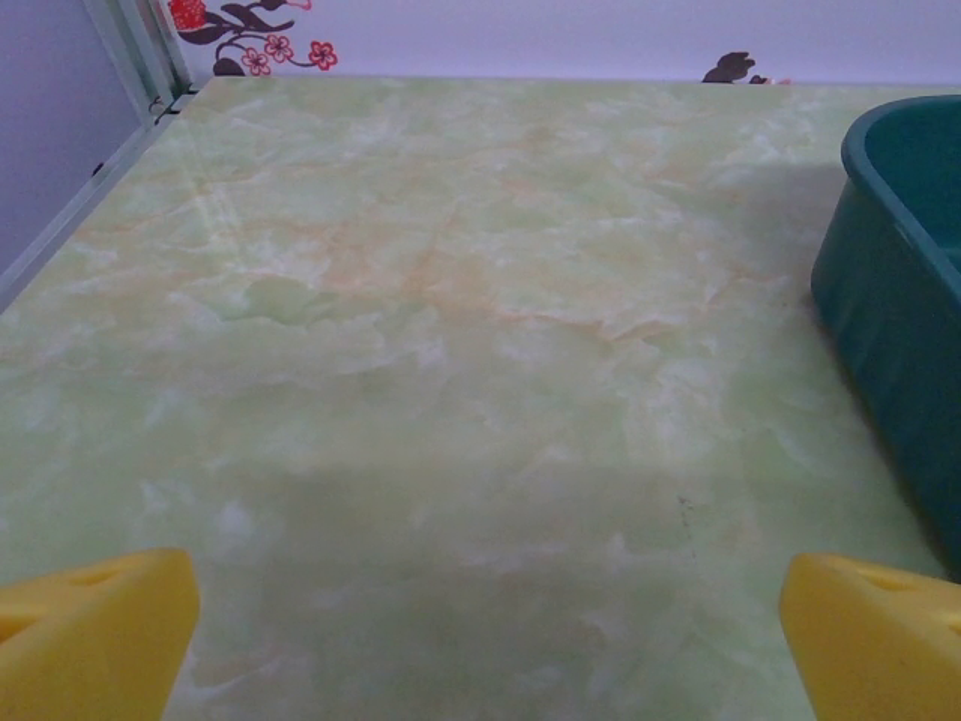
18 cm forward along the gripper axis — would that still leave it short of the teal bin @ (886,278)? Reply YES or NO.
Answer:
NO.
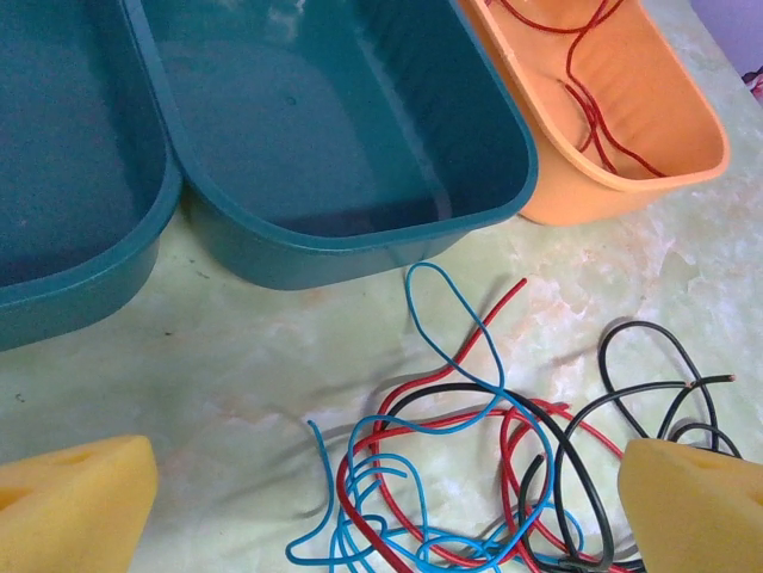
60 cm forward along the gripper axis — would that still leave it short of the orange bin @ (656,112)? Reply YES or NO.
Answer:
NO.
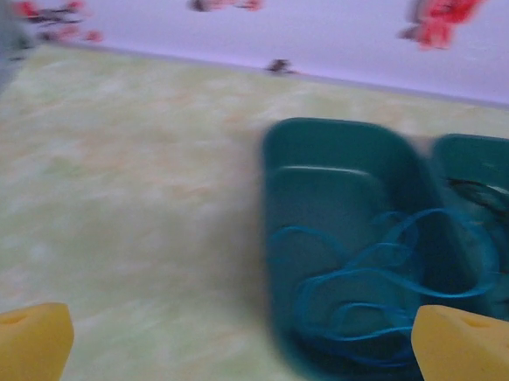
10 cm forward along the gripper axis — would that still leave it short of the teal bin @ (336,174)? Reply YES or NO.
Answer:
YES.
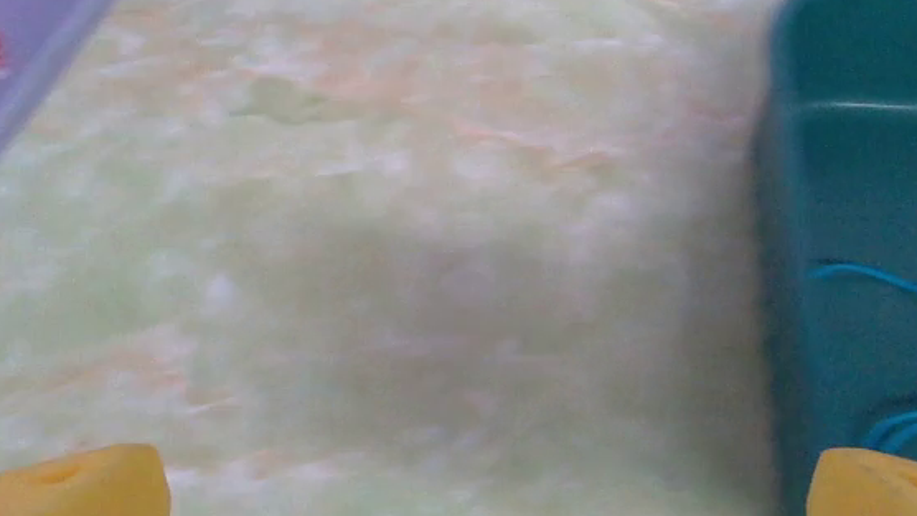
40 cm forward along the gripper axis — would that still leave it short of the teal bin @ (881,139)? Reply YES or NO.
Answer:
NO.
